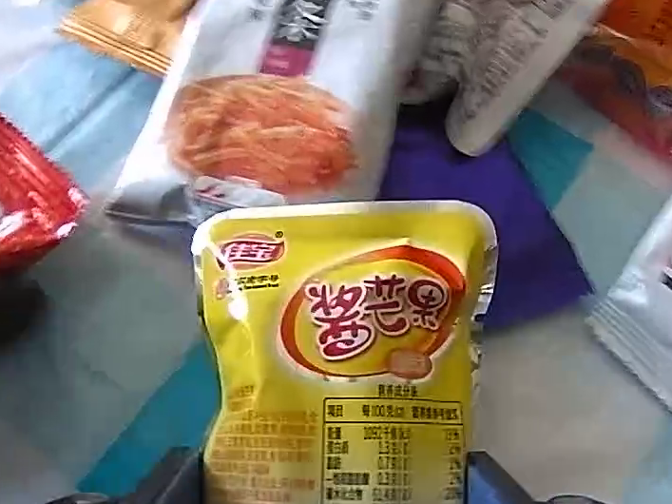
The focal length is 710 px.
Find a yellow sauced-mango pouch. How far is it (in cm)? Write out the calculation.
Location: (342, 316)
Edges: (211, 431), (469, 434)
Span in pixels = √((469 − 211)² + (434 − 431)²) = 258 px
Physical span ≈ 5.0 cm
Distance from the camera = focal length × physical span / span in pixels = 710 × 5.0 / 258 = 13.8 cm
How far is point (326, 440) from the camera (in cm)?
13.0
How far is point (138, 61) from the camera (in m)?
0.197
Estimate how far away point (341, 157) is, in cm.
16.7
